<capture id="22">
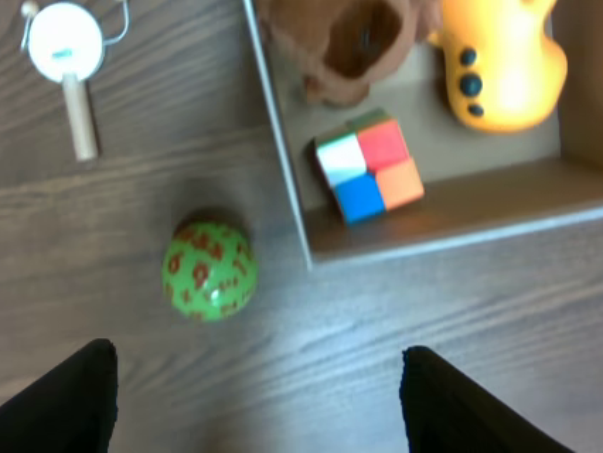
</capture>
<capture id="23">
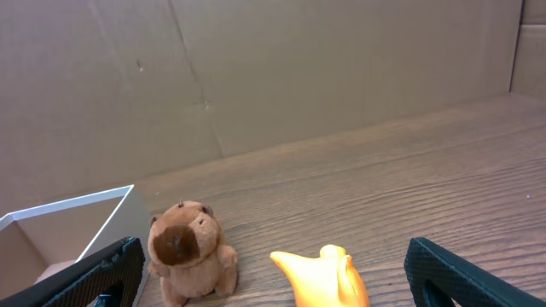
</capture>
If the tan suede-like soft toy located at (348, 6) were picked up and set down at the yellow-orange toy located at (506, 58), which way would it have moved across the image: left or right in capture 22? right
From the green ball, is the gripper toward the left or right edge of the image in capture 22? right
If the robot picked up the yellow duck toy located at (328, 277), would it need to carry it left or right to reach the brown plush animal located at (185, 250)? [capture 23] left
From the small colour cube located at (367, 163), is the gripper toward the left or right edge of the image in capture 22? left
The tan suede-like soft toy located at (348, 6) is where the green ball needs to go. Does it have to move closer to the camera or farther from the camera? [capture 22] closer
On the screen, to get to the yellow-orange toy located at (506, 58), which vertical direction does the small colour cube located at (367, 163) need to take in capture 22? up
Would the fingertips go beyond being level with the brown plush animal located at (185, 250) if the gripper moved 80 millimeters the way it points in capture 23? nope
